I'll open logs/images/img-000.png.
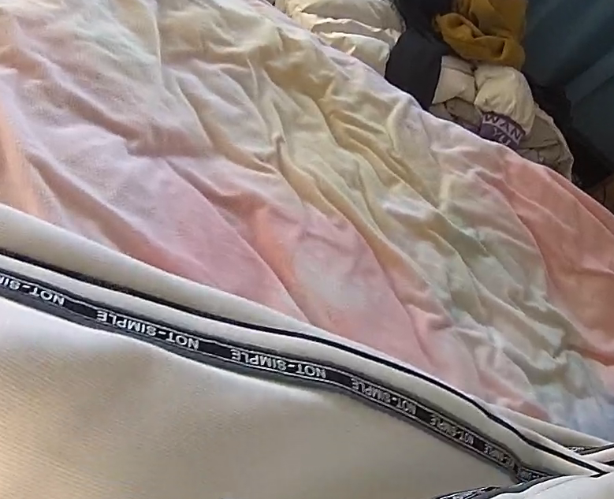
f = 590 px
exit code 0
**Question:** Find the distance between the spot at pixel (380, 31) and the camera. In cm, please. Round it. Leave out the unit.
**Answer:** 116

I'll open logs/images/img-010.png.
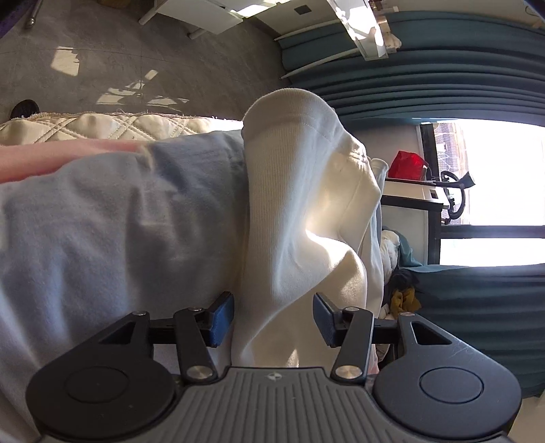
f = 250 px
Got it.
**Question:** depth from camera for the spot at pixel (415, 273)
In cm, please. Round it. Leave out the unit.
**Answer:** 148

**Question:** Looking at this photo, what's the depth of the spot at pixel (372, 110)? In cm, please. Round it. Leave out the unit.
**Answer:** 148

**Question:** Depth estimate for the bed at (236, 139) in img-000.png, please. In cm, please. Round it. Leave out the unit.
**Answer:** 43

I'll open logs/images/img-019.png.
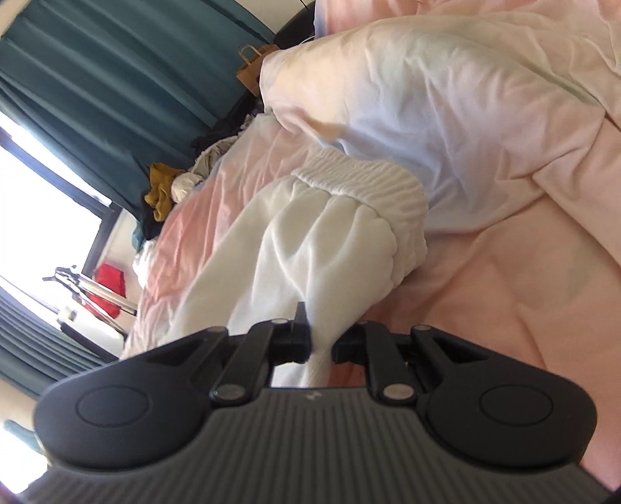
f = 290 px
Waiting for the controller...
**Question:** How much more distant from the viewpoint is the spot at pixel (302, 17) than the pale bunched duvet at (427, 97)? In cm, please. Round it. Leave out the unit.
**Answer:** 95

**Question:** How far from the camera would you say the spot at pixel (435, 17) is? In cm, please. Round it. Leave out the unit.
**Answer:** 23

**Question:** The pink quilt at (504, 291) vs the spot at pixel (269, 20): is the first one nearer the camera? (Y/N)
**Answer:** Y

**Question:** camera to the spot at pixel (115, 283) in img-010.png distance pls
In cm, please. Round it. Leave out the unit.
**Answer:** 11

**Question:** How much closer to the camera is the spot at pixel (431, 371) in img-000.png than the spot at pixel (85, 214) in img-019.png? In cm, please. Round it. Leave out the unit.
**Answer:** 106

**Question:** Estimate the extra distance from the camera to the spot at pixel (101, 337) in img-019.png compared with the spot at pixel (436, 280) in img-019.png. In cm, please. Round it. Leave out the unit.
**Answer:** 78

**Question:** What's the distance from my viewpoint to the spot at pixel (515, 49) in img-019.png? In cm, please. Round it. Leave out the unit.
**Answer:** 16

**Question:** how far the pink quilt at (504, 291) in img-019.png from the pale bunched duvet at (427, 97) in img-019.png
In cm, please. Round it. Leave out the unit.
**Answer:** 18

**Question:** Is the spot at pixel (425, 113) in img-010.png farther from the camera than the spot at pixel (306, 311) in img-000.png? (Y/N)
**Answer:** Y

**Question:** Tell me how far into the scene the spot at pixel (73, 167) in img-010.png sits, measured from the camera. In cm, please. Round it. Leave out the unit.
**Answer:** 10

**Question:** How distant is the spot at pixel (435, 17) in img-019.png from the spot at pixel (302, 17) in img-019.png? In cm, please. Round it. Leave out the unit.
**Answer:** 132

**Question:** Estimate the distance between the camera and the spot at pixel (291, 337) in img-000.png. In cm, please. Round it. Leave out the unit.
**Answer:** 26

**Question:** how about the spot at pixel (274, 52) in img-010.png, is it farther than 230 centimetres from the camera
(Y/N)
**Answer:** N

